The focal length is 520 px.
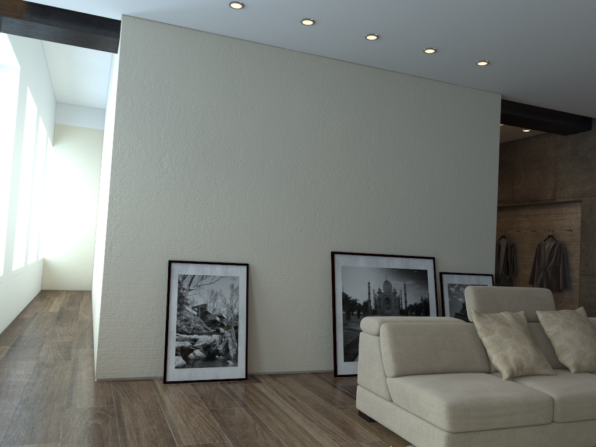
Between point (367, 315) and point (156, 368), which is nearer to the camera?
point (156, 368)

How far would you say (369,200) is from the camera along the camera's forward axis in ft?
16.7

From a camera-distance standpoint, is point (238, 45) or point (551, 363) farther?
point (238, 45)

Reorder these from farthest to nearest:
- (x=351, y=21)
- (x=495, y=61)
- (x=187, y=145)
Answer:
(x=495, y=61) → (x=187, y=145) → (x=351, y=21)

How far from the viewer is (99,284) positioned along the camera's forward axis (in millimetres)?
5127

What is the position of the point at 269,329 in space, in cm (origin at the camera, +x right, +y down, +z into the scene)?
(-26, 96, 468)

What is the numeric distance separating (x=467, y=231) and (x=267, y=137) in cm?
241

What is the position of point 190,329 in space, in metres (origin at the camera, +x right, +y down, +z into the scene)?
(-0.89, 0.88, 4.30)

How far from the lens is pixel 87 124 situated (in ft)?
36.4

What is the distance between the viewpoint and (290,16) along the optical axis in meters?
4.13

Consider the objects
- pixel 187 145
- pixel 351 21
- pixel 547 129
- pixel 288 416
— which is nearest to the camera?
pixel 288 416

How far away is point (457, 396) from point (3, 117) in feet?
18.0

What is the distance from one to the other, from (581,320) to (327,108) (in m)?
2.81

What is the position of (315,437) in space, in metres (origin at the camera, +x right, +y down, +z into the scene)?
(0.11, 1.30, 3.14)

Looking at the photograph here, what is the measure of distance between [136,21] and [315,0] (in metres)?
1.55

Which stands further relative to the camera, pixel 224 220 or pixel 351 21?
pixel 224 220

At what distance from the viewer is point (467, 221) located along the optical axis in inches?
218

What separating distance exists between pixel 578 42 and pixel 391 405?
3.37 meters

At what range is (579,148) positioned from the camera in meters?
6.83

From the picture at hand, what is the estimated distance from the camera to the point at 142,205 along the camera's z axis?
429 cm

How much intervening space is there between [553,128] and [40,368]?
6468 millimetres

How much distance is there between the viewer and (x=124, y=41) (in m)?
4.27

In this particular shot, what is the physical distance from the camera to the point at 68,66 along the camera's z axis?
856 cm
